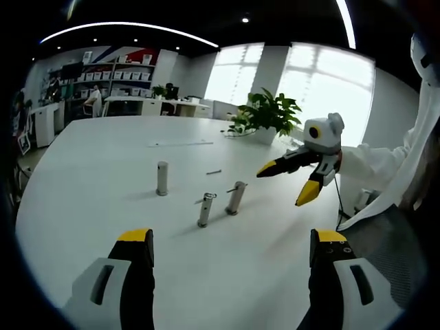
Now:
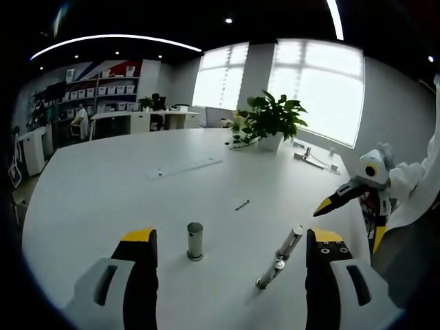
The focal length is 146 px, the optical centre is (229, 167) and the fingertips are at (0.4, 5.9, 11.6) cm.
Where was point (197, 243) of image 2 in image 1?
[163, 181]
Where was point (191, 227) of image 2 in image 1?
[160, 165]
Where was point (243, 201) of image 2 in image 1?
[215, 170]
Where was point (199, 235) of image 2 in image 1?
[164, 171]
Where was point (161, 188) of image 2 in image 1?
[154, 154]
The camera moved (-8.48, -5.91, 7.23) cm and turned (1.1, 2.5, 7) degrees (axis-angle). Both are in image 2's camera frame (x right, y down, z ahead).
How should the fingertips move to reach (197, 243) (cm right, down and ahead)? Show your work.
Match in image 1: (163, 181)
Lens distortion: too large to triangulate
Depth by eye ≈ 16.7 cm
Right of the camera ≈ -4.1 cm
Down from the camera ≈ 9.8 cm
From the fingertips = (right, down, depth) - fingertips = (-4.1, 9.8, 16.7) - (0.4, 5.9, 11.6) = (-4.5, 3.9, 5.1) cm
Is that point where the fingertips would close? no
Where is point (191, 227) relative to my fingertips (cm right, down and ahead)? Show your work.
Match in image 1: (160, 165)
Lens distortion: too large to triangulate
Depth by eye ≈ 16.2 cm
Right of the camera ≈ -4.6 cm
Down from the camera ≈ 7.2 cm
From the fingertips = (right, down, depth) - fingertips = (-4.6, 7.2, 16.2) - (0.4, 5.9, 11.6) = (-5.0, 1.3, 4.6) cm
Is that point where the fingertips would close? no
